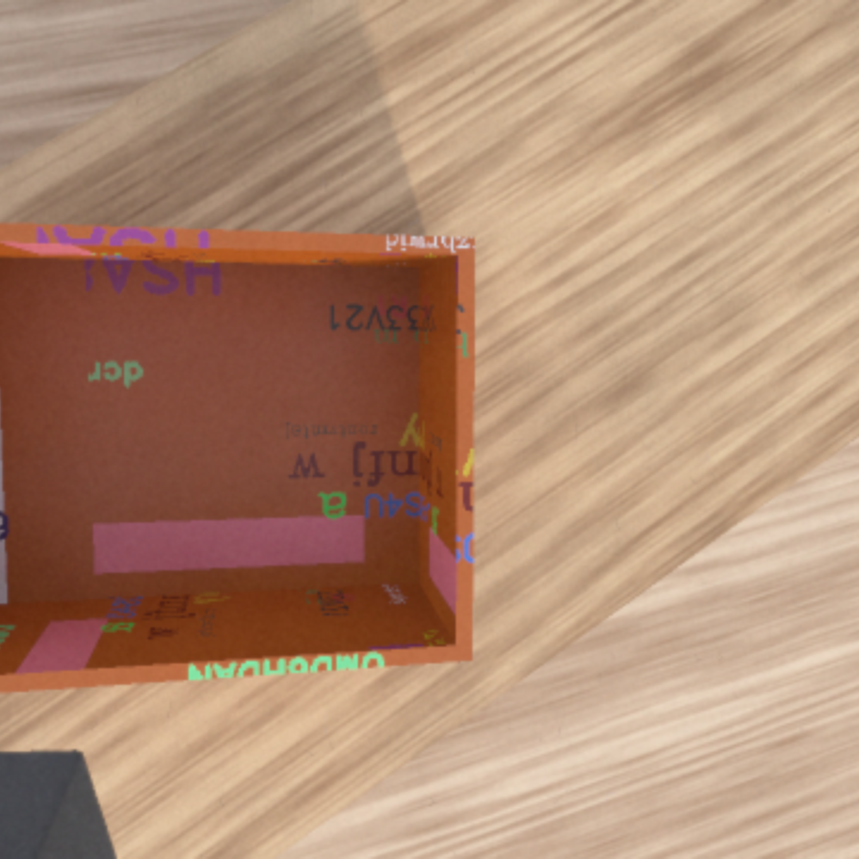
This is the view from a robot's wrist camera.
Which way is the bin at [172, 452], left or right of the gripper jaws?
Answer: left
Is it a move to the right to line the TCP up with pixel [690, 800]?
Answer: yes
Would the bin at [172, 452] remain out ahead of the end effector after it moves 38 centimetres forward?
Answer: no
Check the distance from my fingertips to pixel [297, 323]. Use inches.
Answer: about 9.2 inches
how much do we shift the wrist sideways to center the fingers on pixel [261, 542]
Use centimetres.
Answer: left 7.7 centimetres
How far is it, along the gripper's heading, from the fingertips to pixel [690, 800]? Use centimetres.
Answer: about 17.9 centimetres
